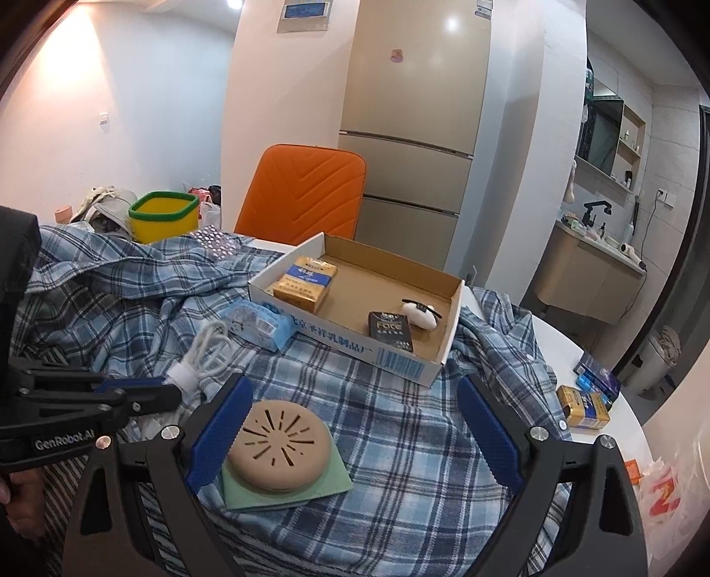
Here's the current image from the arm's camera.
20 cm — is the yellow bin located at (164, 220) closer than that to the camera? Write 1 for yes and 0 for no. 0
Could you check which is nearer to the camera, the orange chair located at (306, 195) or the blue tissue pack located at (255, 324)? the blue tissue pack
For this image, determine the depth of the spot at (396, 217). 103.9 cm
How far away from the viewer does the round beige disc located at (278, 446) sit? 17.2 cm
